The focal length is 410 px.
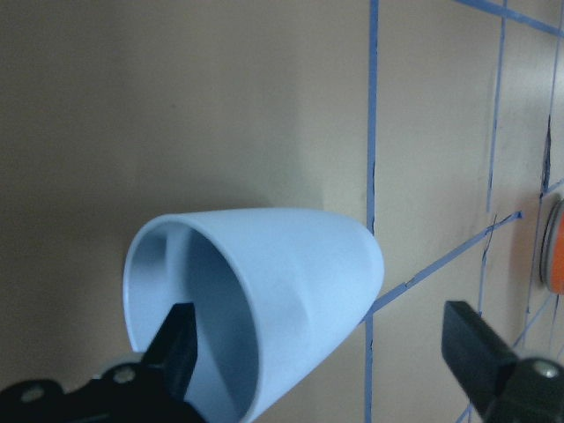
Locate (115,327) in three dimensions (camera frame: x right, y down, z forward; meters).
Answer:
(-0.068, 0.046, 0.164)

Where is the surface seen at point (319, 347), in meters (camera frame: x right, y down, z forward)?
(0.013, 0.050, 0.153)

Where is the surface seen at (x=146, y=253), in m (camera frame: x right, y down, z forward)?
(-0.056, 0.016, 0.166)

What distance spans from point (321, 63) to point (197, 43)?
0.086 meters

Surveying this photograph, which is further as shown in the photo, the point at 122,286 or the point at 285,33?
the point at 285,33

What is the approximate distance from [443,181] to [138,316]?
1.000 feet

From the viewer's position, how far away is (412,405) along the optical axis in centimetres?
38.3

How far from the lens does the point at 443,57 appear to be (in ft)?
1.160

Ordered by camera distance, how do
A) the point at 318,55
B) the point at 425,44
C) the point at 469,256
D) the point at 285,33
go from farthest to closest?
the point at 469,256 > the point at 425,44 > the point at 318,55 > the point at 285,33

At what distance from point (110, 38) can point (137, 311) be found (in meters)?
0.106

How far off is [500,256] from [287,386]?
46.9cm

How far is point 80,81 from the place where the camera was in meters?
0.144

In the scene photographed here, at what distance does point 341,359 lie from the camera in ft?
0.943

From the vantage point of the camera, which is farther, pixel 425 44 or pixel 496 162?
pixel 496 162

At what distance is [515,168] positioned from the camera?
1.740 ft

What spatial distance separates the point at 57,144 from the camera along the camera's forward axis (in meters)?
0.141

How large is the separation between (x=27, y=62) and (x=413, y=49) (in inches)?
10.68

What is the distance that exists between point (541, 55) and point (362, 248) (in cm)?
54.4

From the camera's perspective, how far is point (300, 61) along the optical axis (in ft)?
0.734

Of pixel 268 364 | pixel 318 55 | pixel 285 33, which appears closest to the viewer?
pixel 268 364

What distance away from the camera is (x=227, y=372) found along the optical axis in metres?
0.187

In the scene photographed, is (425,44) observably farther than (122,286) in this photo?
Yes

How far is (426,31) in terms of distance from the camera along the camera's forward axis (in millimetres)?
327
